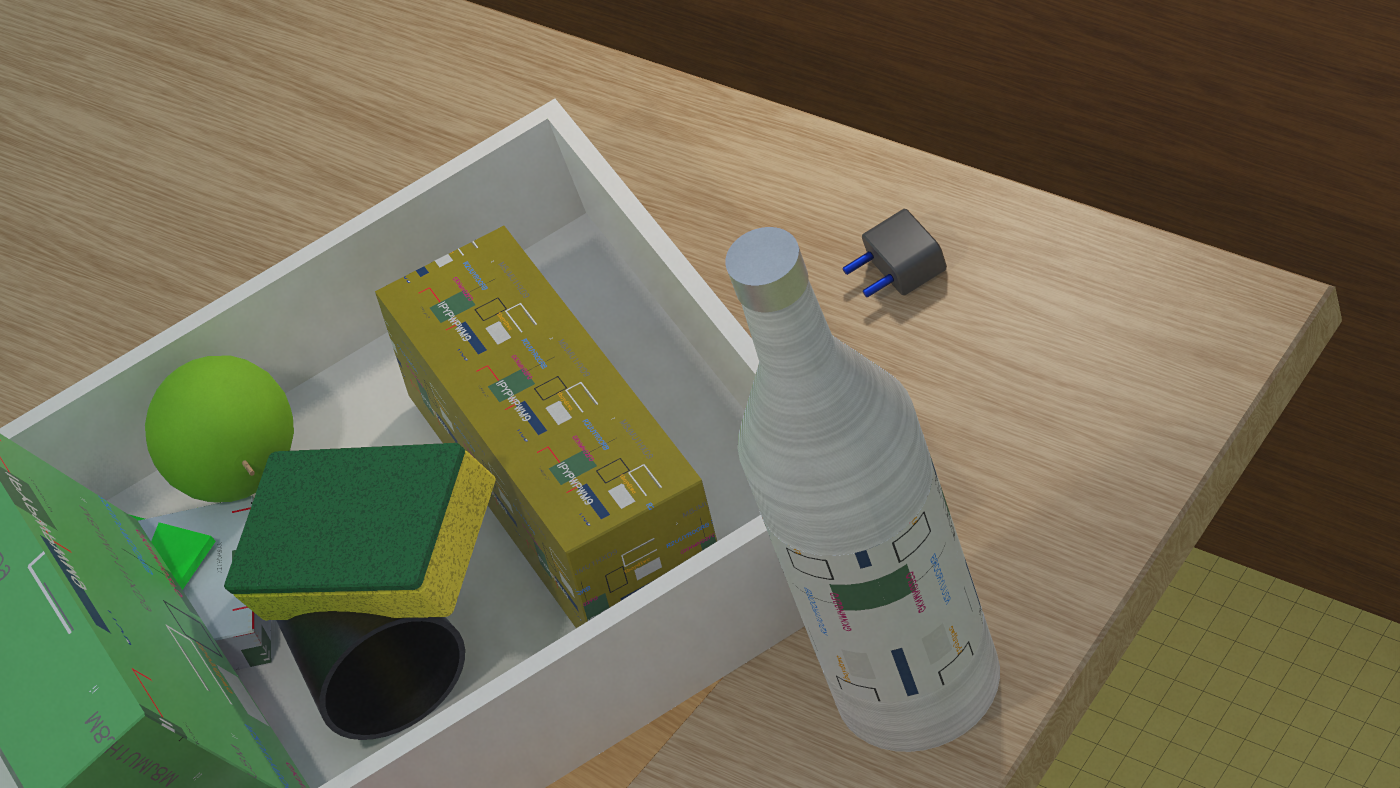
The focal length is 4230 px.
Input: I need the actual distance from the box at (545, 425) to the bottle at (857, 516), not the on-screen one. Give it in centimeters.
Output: 24 cm
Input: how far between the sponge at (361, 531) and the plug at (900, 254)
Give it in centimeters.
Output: 31 cm
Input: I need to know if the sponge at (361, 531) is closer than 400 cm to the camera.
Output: yes
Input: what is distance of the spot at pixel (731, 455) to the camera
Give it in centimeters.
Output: 201 cm
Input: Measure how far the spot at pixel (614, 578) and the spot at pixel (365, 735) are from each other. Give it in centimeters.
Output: 14 cm
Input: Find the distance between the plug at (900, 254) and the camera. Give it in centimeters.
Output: 203 cm
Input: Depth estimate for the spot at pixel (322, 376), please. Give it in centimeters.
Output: 210 cm
